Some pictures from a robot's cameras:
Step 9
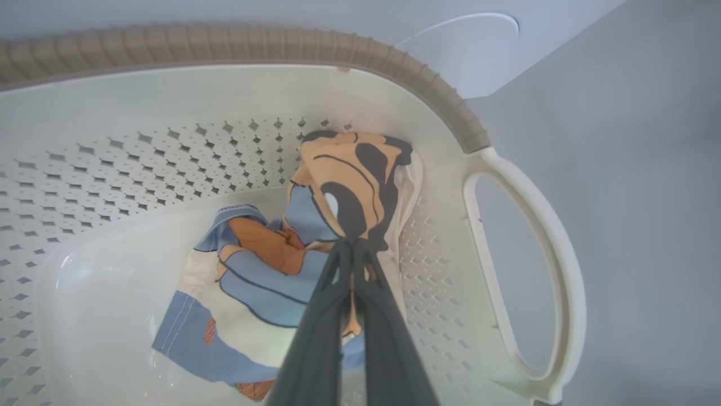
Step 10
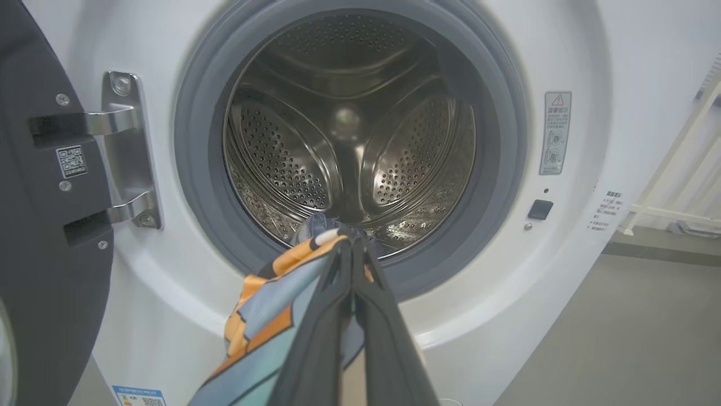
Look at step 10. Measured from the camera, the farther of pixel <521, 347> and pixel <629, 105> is pixel <521, 347>.
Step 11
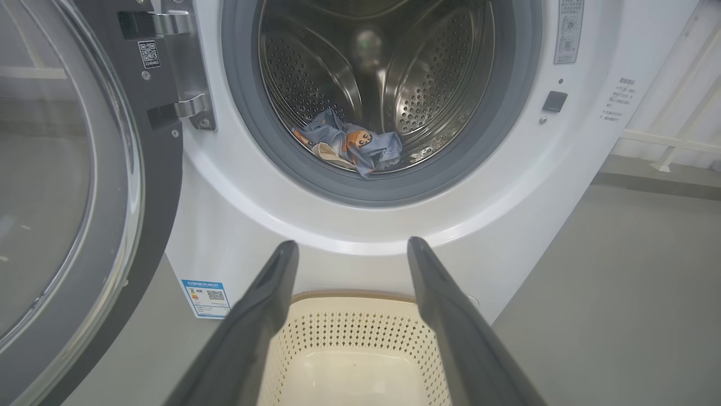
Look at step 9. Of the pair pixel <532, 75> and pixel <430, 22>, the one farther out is pixel <532, 75>.
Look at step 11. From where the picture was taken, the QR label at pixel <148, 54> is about 206 millimeters away.
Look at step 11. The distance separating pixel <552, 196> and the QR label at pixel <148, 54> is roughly 458 millimeters.
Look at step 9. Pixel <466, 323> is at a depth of 146 millimeters.
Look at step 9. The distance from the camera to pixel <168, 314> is 200 millimeters.
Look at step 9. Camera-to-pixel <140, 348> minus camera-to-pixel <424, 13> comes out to 71 millimeters.
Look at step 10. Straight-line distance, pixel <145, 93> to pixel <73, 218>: 103 millimeters.
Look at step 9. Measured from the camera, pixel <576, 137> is 324 millimeters away.
